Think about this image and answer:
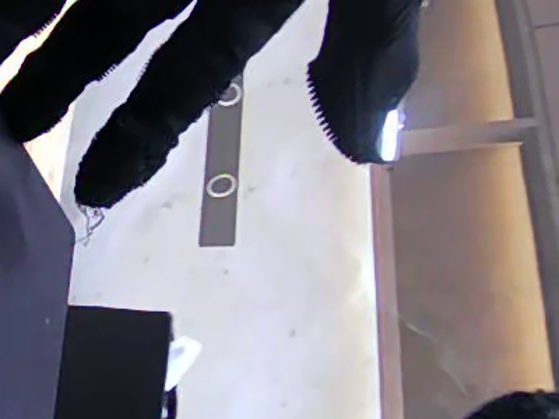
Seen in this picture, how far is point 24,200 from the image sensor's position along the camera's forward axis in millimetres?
222

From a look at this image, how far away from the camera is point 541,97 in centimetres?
88.3

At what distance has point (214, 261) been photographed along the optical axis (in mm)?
811

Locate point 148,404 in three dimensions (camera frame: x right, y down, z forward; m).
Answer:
(-0.057, 0.088, 0.342)

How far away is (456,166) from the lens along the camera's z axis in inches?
34.00

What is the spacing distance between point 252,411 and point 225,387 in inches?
1.34

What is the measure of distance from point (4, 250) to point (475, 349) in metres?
0.612

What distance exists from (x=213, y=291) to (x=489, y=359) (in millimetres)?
253

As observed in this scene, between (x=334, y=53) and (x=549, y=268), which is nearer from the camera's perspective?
(x=334, y=53)

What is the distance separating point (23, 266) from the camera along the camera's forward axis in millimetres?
186

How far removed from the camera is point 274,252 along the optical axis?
818 millimetres

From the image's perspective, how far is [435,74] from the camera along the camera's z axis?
0.932m

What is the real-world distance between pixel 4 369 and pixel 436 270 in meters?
0.654

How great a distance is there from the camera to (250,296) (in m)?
0.785

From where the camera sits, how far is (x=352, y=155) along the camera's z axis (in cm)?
18.9

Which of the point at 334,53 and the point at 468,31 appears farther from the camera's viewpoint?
the point at 468,31

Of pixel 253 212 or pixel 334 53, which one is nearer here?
pixel 334 53

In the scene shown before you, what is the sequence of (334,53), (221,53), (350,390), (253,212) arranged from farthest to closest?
(253,212)
(350,390)
(221,53)
(334,53)

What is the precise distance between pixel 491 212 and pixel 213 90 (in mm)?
636

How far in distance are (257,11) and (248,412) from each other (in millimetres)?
545

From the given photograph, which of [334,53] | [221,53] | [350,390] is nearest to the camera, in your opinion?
[334,53]

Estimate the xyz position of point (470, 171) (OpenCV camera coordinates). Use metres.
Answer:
(0.177, -0.033, 0.857)

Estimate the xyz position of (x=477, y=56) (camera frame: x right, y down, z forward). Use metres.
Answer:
(0.194, -0.155, 0.936)
